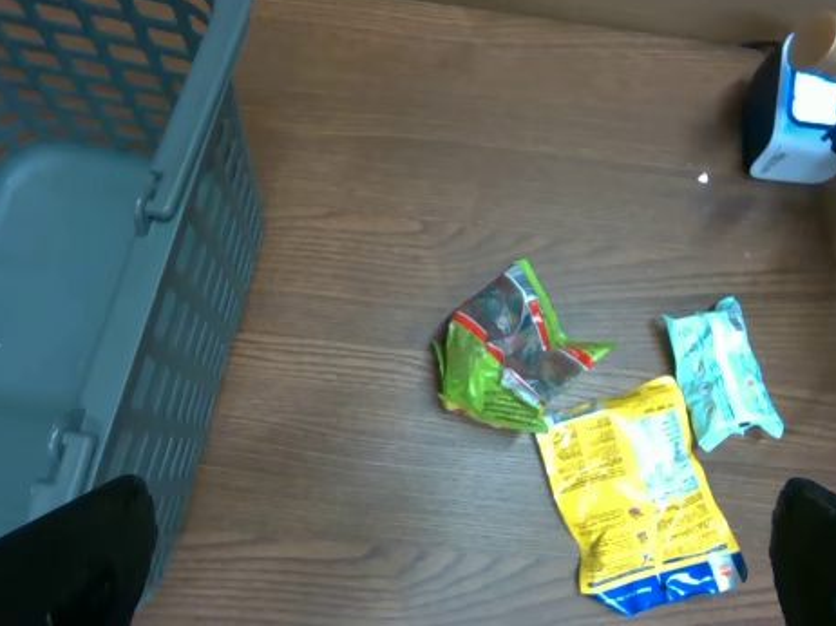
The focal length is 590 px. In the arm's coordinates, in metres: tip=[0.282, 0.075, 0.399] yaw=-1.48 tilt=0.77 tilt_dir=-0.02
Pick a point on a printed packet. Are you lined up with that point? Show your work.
Printed packet: at (511, 360)
Going straight down, the gripper lands at: (400, 490)
Offset right in the image ≈ 0.083 m
Offset up in the image ≈ 0.101 m
Image right, in the arm's axes = (cos(yaw), sin(yaw)) = (cos(-1.48), sin(-1.48)) = (0.091, -0.996)
Image up, in the arm's axes = (-sin(yaw), cos(yaw)) = (0.996, 0.091)
Move = offset right × image right + offset up × image up = 0.083 × (0.091, -0.996) + 0.101 × (0.996, 0.091) = (0.108, -0.073) m
New position = tip + move = (0.282, 0.075) + (0.108, -0.073) = (0.390, 0.002) m
Distance to move = √(0.108² + (-0.073)²) = 0.130 m
Lined up (within 0.02 m)? 0.130 ≥ 0.02, so no
